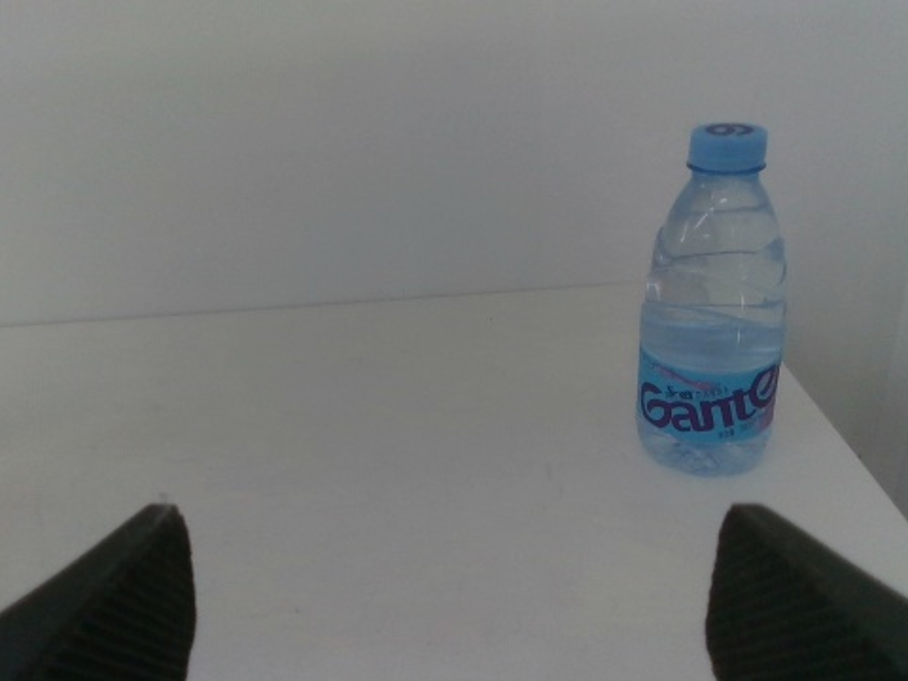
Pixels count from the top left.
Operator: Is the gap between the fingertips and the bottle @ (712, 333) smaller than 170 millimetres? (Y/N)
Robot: N.
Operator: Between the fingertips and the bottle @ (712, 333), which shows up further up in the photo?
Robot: The bottle @ (712, 333).
